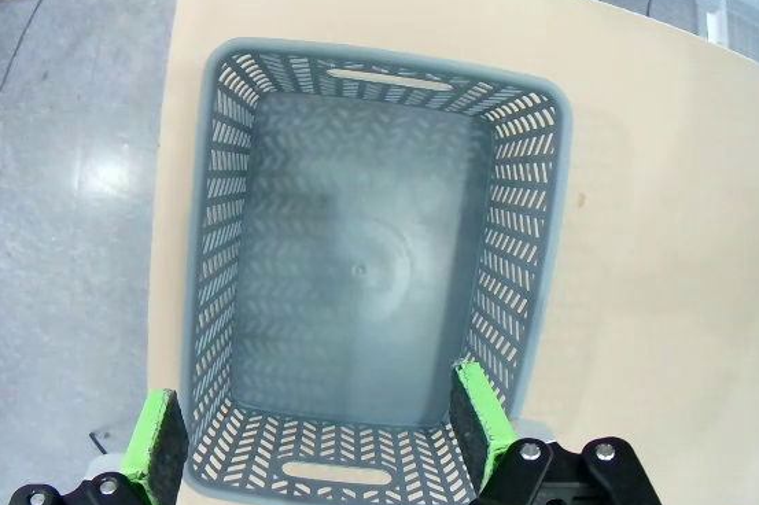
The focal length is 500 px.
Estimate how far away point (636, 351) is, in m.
0.421
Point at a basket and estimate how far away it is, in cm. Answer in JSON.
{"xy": [379, 190], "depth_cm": 40.1}
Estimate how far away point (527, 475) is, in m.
0.086
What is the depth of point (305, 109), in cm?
39.3
